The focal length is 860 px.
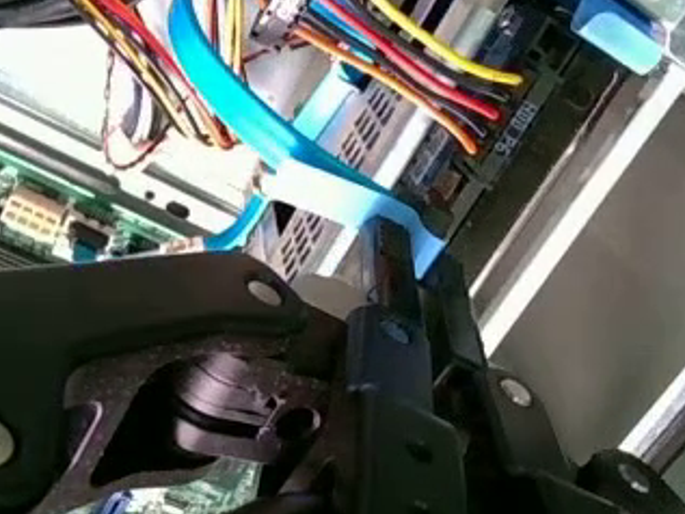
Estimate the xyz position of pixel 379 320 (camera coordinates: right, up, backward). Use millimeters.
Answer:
(5, -9, -122)

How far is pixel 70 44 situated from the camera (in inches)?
11.72

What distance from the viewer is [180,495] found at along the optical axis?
365 mm

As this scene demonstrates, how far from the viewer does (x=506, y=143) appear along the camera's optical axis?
164 mm

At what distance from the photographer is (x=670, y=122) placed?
0.271 meters

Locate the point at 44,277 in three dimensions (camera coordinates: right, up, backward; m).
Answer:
(-0.032, -0.002, -0.093)

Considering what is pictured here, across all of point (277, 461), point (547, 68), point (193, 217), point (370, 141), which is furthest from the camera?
point (193, 217)

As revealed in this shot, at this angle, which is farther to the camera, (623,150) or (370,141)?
(370,141)

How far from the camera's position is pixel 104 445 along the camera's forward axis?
96 millimetres

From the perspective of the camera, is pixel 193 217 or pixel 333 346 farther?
pixel 193 217

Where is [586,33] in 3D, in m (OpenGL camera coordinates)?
(0.044, 0.040, -0.159)

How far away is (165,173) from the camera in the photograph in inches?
12.53

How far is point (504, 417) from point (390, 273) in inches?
1.31

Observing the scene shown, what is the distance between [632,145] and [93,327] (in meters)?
0.126

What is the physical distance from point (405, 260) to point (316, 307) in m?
0.027

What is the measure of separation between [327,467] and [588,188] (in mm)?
107

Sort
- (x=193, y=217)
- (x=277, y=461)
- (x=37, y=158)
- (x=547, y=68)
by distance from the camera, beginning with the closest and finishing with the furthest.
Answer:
(x=277, y=461) → (x=547, y=68) → (x=37, y=158) → (x=193, y=217)

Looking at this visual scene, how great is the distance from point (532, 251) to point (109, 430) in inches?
4.55

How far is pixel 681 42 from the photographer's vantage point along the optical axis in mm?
171

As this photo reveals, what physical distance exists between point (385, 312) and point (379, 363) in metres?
0.015

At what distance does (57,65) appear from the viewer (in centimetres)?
29.9

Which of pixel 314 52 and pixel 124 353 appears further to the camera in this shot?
pixel 314 52

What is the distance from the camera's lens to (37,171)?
30.4 cm
